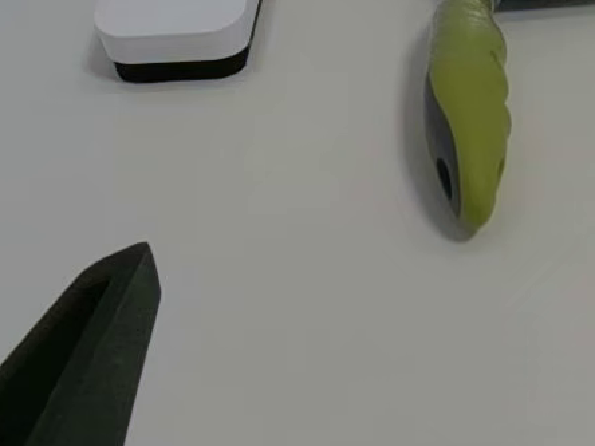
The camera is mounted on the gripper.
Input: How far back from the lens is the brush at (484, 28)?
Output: 12.1 inches.
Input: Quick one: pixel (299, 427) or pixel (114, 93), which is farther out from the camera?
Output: Pixel (114, 93).
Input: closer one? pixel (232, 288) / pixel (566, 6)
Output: Pixel (232, 288).
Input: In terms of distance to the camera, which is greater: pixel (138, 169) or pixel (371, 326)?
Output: Pixel (138, 169).
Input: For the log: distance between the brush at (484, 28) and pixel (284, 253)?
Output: 4.3 inches.
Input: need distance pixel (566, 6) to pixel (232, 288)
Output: 8.5 inches.
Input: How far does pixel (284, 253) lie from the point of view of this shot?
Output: 10.9 inches.
